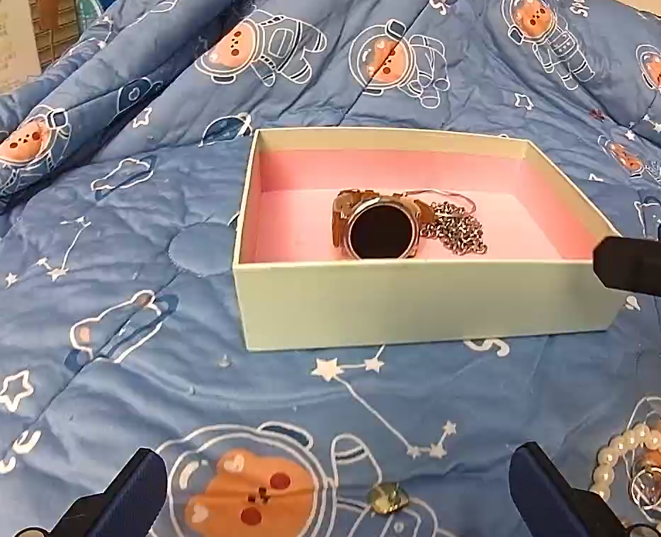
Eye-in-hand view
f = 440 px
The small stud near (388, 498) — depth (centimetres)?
Approximately 14 centimetres.
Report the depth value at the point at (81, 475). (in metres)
I'd estimate 0.13 metres.
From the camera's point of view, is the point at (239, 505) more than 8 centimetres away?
Yes.
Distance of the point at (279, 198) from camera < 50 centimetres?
Yes.
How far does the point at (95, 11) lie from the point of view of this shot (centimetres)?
The point at (95, 11) sits about 47 centimetres away.
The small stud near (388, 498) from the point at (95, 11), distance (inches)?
I'd say 26 inches.
